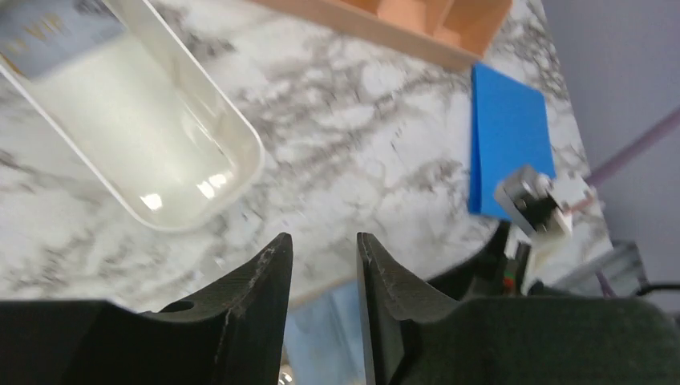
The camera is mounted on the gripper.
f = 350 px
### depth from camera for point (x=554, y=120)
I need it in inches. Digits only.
22.4

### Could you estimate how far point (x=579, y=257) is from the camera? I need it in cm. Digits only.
54.9

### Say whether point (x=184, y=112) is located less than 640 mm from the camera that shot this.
Yes

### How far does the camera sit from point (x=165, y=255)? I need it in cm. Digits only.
29.4

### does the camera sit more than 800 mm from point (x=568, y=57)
No

